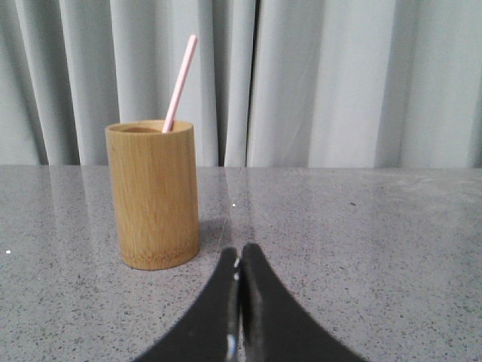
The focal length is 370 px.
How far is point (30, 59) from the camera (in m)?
0.68
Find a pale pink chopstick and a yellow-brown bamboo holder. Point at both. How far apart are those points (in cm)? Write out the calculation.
Pale pink chopstick: pixel (179, 82), depth ~ 38.7 cm
Yellow-brown bamboo holder: pixel (154, 194), depth ~ 32.7 cm
Difference in the image plane ~ 11.3 cm
Depth difference = 38.7 - 32.7 = 6.0 cm
Straight-line distance = sqrt(difference in the image plane**2 + depth difference**2) = sqrt(11.3**2 + 6.0**2) = 12.8 cm
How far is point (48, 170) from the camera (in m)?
0.69
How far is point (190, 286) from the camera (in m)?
0.32
